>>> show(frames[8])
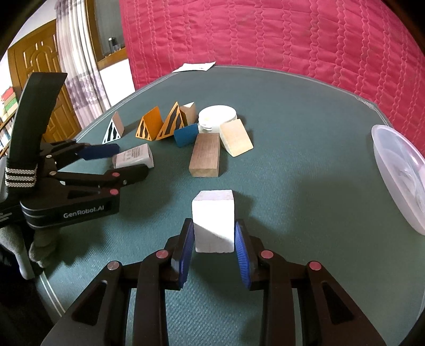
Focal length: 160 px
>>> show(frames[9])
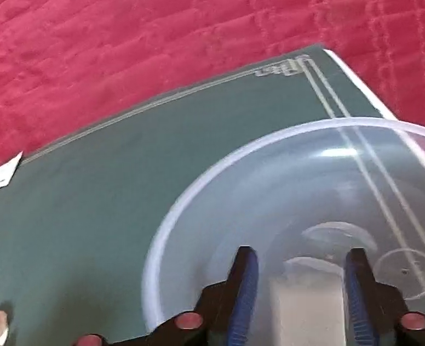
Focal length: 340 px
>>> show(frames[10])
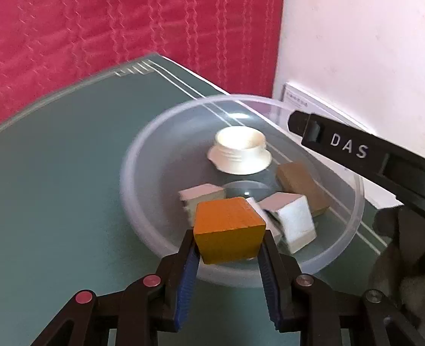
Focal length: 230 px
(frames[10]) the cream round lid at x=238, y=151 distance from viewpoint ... 21.9 cm.
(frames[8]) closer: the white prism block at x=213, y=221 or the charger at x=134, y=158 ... The white prism block.
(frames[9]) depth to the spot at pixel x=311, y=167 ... 26.1 cm.
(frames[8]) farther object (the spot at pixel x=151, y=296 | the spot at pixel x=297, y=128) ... The spot at pixel x=297, y=128.
